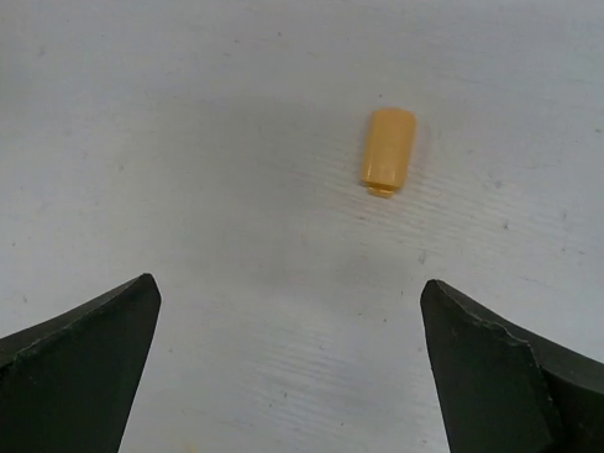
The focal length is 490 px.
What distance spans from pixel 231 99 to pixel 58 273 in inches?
5.75

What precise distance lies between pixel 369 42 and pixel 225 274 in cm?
15.2

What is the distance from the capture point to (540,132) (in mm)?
254

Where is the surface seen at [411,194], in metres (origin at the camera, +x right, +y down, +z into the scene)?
(0.060, -0.017, 0.262)

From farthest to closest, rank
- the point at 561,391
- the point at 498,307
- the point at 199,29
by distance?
the point at 199,29, the point at 498,307, the point at 561,391

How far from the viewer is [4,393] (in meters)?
0.078

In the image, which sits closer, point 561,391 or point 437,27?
point 561,391

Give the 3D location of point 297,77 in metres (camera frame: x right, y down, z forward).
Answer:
(-0.003, -0.084, 0.273)

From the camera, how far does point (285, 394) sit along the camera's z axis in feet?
0.880

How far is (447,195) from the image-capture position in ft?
0.852

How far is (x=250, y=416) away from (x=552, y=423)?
0.737 ft

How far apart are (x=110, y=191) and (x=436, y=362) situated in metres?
0.221

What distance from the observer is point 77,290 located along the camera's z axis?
0.942ft

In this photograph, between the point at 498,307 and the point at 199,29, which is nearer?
the point at 498,307

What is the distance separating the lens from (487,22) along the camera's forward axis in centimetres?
25.9

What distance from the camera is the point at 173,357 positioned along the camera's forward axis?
278 millimetres

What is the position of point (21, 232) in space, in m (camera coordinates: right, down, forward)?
(-0.170, 0.004, 0.293)

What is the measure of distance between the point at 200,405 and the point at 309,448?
0.066 meters

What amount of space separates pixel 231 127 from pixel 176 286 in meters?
0.097

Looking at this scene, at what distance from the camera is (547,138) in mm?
253

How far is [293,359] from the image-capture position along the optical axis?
268 millimetres

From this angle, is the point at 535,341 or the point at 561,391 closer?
the point at 561,391

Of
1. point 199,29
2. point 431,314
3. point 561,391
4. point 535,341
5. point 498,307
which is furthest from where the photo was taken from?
point 199,29
